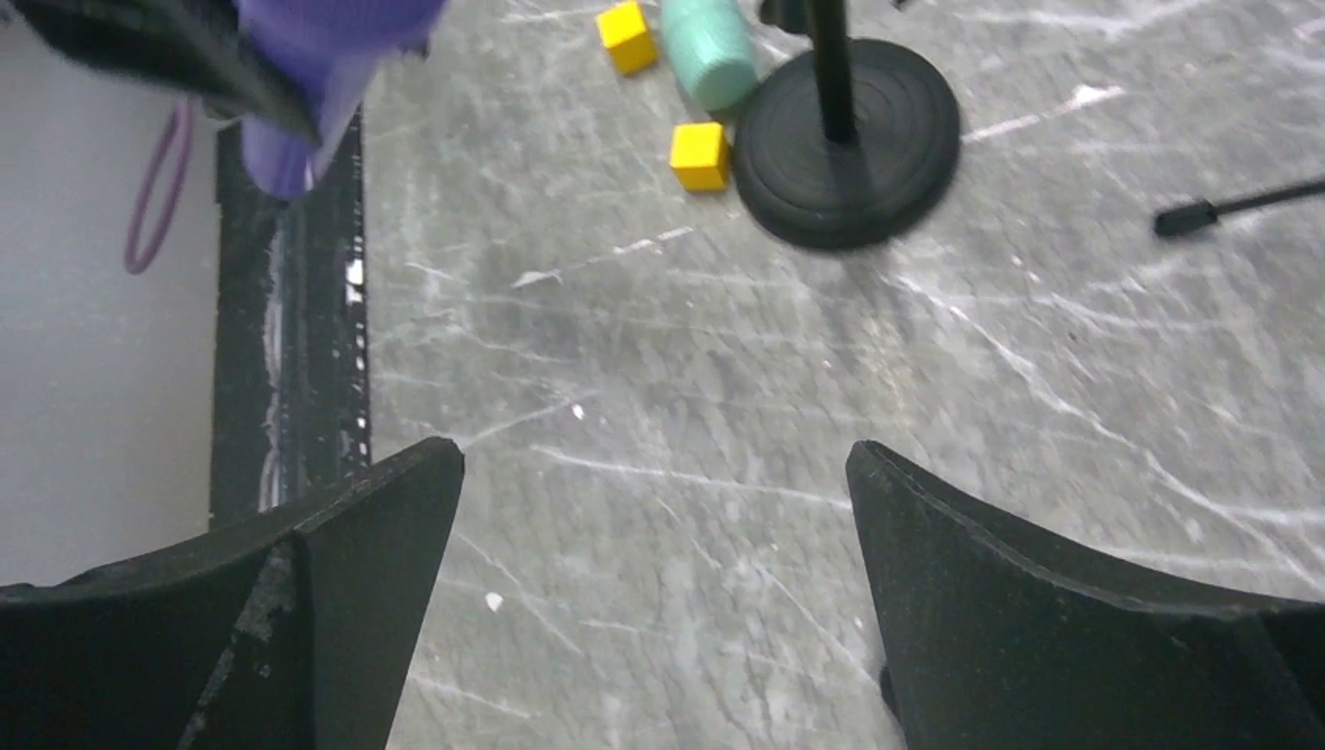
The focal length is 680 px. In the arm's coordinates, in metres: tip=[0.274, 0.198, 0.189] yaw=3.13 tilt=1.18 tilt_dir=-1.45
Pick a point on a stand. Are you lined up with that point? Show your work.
Stand: at (844, 164)
Where the gripper would land, going straight down: (782, 518)
Error right in the image ≈ 0.041 m
Error up in the image ≈ 0.168 m
Image right, in the arm's axes = (cos(yaw), sin(yaw)) = (cos(3.13), sin(3.13)) = (-1.000, 0.012)
Image up, in the arm's axes = (-sin(yaw), cos(yaw)) = (-0.012, -1.000)
Move = error right * image right + error up * image up = 0.041 * (-1.000, 0.012) + 0.168 * (-0.012, -1.000) = (-0.043, -0.168) m
New position = tip + move = (0.274, 0.198) + (-0.043, -0.168) = (0.231, 0.030) m
Distance to move = sqrt((-0.043)^2 + (-0.168)^2) = 0.173 m
Lined up (within 0.02 m)? 0.173 >= 0.02, so no
